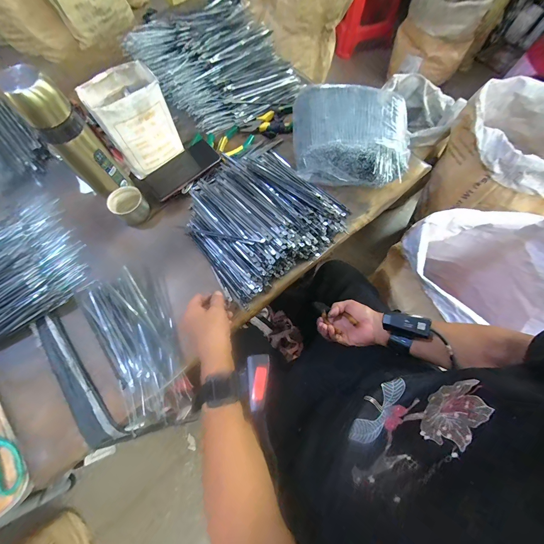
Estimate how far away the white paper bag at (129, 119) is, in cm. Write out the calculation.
Opposite edges: (102, 72), (166, 163)
Physical size ≈ 21.4 cm
Size in the image = sqrt((166 - 102)^2 + (163 - 72)^2) = 111 px
Focal length ≈ 260 px
Depth = focal length * physical size / size in the image = 260 * 21.4 / 111 = 50.1 cm
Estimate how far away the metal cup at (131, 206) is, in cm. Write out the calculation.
Opposite edges: (116, 189), (141, 224)
Physical size ≈ 8.3 cm
Size in the image = sqrt((141 - 116)^2 + (224 - 189)^2) = 43 px
Depth = focal length * physical size / size in the image = 260 * 8.3 / 43 = 50.2 cm
